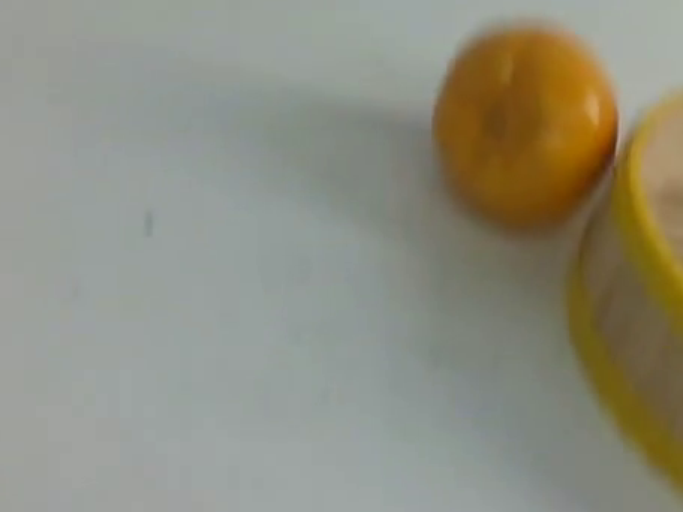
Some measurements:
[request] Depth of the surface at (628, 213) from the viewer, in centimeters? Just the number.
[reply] 51.3
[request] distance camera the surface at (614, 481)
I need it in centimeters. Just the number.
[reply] 50.1
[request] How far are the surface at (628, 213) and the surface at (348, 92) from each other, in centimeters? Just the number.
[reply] 18.3
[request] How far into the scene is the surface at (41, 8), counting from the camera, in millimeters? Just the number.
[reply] 631
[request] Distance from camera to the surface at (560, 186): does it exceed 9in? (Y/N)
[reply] Y
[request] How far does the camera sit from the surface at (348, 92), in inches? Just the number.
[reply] 25.5
